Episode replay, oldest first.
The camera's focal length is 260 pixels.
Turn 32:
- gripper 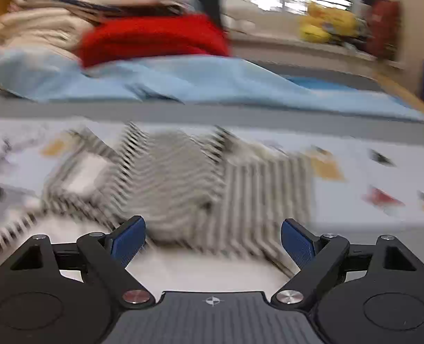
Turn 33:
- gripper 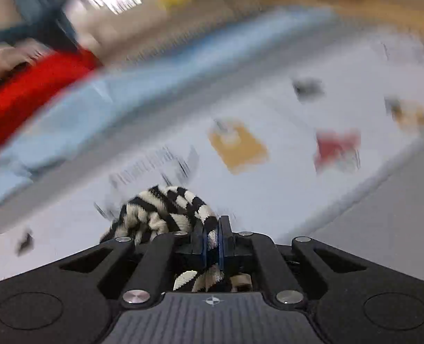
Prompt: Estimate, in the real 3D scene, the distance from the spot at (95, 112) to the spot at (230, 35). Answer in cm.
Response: 50.0 centimeters.

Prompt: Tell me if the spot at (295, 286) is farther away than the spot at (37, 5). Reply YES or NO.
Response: NO.

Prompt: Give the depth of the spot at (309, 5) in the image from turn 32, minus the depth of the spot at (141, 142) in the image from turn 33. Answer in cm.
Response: 80.0 centimeters.

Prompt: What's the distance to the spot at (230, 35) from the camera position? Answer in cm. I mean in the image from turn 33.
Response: 78.6 centimeters.

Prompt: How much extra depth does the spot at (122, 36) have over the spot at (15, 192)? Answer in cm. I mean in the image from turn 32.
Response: 39.0 centimeters.

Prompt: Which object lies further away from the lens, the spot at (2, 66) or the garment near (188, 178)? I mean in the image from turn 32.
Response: The spot at (2, 66).

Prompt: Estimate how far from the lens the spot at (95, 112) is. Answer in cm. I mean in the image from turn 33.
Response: 64.8 centimeters.

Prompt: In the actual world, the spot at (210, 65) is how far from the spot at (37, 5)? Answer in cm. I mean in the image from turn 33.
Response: 192.4 centimeters.

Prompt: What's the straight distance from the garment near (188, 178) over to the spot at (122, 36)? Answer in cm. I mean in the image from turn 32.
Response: 68.9 centimeters.

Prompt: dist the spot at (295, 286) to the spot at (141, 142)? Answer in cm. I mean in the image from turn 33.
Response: 49.2 centimeters.

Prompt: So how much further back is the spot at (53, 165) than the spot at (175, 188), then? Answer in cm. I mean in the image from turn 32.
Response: 9.9 centimeters.

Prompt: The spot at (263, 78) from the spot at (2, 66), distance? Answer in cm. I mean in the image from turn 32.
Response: 111.6 centimeters.

